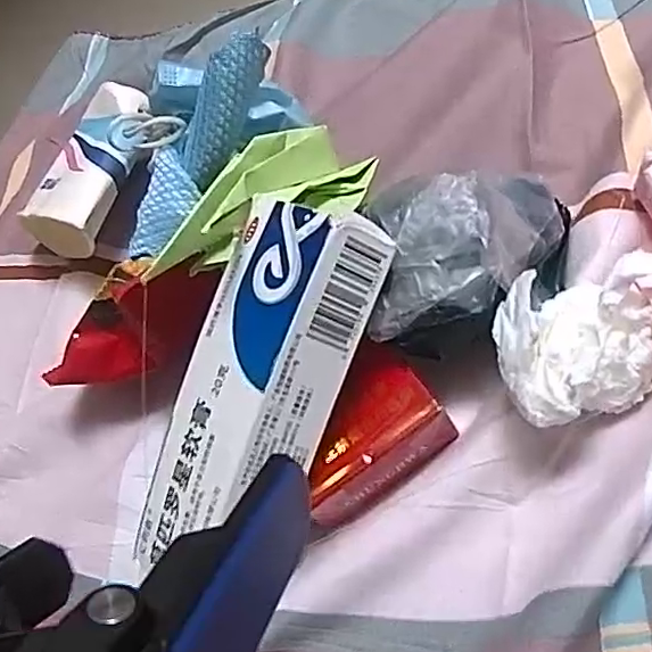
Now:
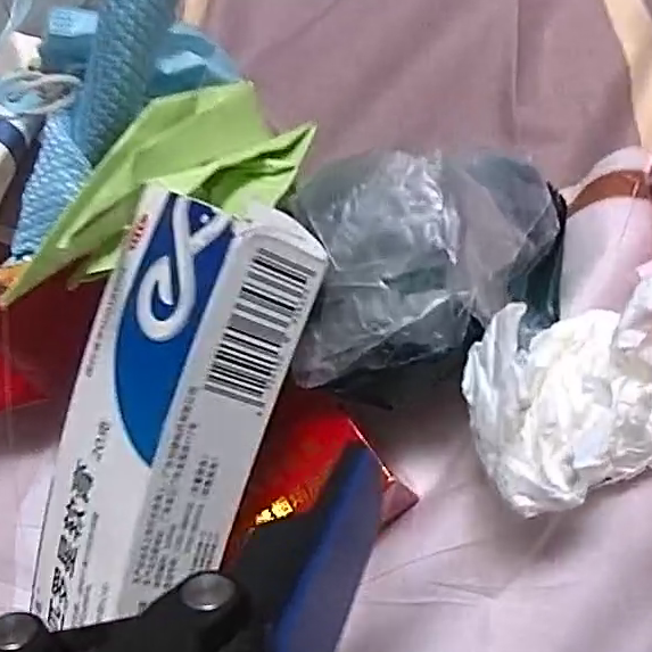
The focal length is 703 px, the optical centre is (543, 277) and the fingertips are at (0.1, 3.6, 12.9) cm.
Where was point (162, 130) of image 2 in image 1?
[262, 159]
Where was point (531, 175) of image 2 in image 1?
[542, 191]
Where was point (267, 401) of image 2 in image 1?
[351, 348]
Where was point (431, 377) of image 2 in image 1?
[470, 335]
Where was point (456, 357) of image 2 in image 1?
[488, 316]
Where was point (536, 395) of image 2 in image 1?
[545, 337]
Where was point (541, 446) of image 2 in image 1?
[548, 373]
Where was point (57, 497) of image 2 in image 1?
[175, 432]
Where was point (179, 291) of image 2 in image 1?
[287, 268]
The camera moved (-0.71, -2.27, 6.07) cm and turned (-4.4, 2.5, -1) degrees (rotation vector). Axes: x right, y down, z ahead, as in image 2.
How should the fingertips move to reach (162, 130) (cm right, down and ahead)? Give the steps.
Same point in image 1: (262, 159)
Lens distortion: too large to triangulate
Depth by eye: about 17.1 cm
Right of the camera: about -10.5 cm
Down from the camera: about -4.1 cm
Offset = (right, down, depth) - fingertips = (-10.5, -4.1, 17.1) - (0.1, 3.6, 12.9) = (-10.6, -7.7, 4.2) cm
Between the fingers? no
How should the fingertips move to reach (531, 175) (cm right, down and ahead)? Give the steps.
Same point in image 1: (542, 191)
Lens distortion: small
With the camera's turn undone = (542, 191) rotated by (4.4, -2.5, 1) degrees = (513, 135)
Parallax in y = 135 - 175 = -40 px
Pixels from centre = 135 - 277 = -142 px
Depth = (focal length * move down - pixels from centre * move ahead) / parallax = (703 * (-2.27) - (-142) * 6.07) / (-40) = (-1595.81 - (-861.94)) / (-40) = -733.87 / (-40) = 18.3 cm
Right of the camera = (x - centre x) * depth / focal length = (531 - 543) * 18.3 / 703 = -0.3 cm
Down from the camera = (y - centre y) * depth / focal length = (175 - 277) * 18.3 / 703 = -2.7 cm
Offset = (right, down, depth) - fingertips = (-0.3, -2.7, 18.3) - (0.1, 3.6, 12.9) = (-0.4, -6.3, 5.4) cm
Between the fingers? no
